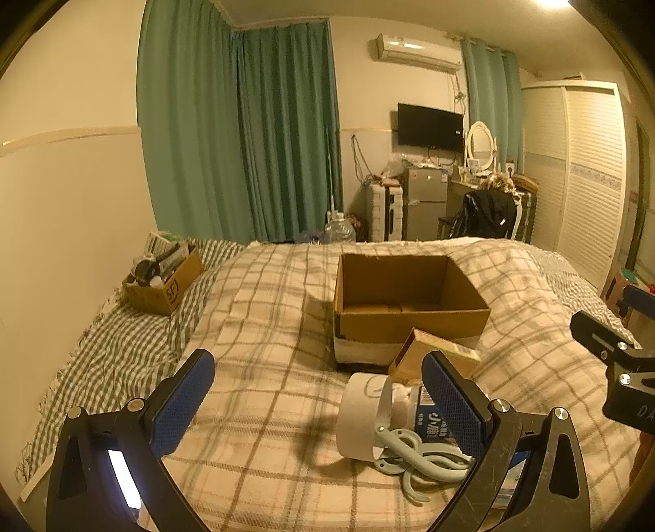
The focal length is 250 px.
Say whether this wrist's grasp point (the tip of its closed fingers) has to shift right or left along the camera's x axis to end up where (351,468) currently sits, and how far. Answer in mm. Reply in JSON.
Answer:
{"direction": "right", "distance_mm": 30}

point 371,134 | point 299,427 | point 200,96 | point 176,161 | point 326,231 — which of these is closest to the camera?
point 299,427

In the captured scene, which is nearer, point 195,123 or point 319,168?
point 195,123

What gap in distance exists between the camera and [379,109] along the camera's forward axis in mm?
1968

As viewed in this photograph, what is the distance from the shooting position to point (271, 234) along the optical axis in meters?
2.599

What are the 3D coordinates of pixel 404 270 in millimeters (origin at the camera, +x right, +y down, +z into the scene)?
(164, -18, 457)

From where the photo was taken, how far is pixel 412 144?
2074mm

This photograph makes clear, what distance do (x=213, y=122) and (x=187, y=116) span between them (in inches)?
15.84

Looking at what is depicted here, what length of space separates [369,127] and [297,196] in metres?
1.007

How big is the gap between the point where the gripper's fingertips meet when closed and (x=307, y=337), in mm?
258

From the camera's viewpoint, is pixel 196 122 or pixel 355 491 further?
pixel 196 122

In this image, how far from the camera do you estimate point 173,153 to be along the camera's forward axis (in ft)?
3.275

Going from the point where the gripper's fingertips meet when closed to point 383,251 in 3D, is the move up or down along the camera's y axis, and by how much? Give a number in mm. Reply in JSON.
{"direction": "up", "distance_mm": 114}

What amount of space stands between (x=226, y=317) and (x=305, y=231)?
218.8cm

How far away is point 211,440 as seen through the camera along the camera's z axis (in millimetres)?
190

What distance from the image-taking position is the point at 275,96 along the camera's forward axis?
6.383 ft

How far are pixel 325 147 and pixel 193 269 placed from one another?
81.55 inches

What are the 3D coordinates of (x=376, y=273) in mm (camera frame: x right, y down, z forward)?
(111, -11, 465)

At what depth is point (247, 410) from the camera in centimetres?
22.6

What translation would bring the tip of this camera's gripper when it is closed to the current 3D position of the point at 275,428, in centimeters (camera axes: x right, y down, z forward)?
(-4.0, 10.6, 7.5)

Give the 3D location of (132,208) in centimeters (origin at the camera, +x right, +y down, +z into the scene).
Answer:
(-63.9, -24.5, 67.0)

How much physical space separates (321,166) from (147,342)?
2273 millimetres

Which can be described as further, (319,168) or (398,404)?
(319,168)

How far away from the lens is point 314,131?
2126mm

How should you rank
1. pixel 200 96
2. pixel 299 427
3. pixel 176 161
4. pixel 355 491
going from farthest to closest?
pixel 200 96
pixel 176 161
pixel 299 427
pixel 355 491

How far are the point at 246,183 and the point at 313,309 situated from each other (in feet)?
7.227

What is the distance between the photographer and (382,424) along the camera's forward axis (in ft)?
0.707
